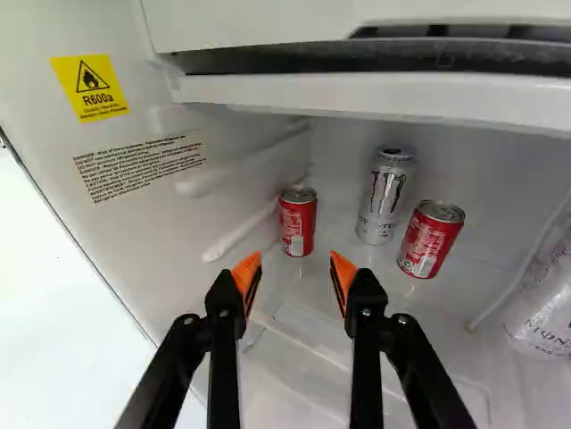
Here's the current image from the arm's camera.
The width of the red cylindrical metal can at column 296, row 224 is 5.2 cm.
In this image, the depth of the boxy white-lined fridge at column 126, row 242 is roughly 16.0 cm.
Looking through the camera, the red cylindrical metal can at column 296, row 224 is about 30.6 cm away.
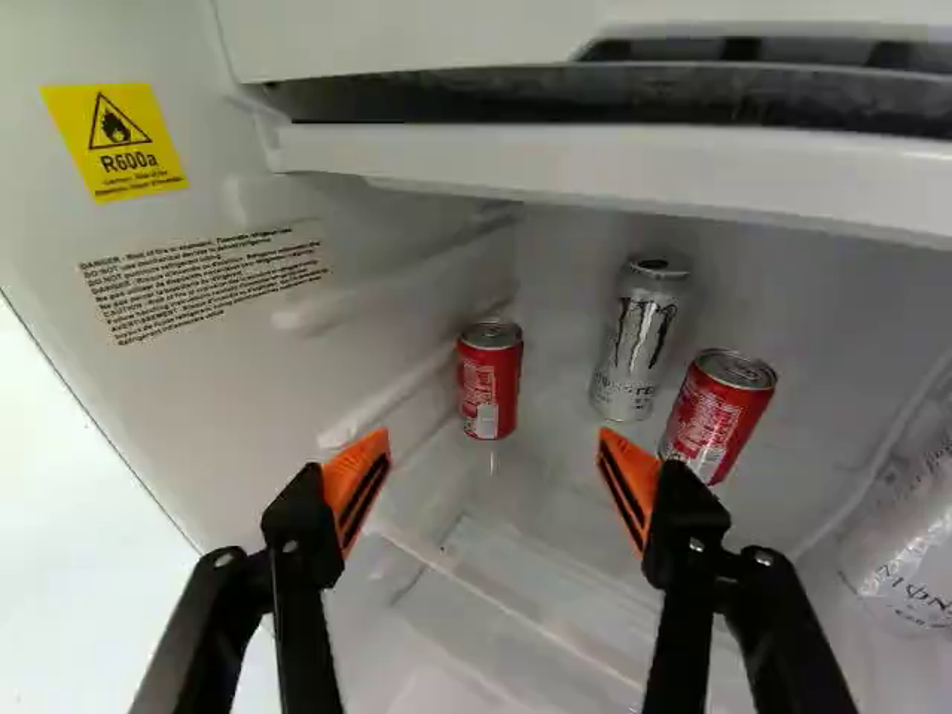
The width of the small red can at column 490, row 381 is 5.2 cm.
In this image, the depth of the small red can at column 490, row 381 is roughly 29.4 cm.
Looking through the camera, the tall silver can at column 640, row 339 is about 30.2 cm away.
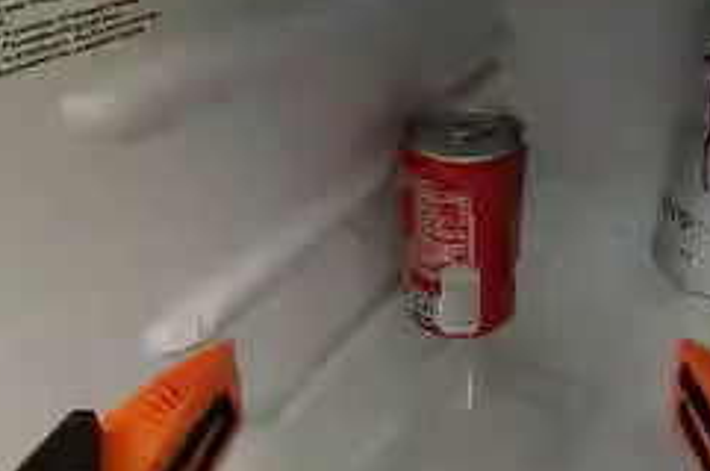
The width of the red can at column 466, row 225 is 5.3 cm.
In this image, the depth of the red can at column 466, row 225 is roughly 30.5 cm.
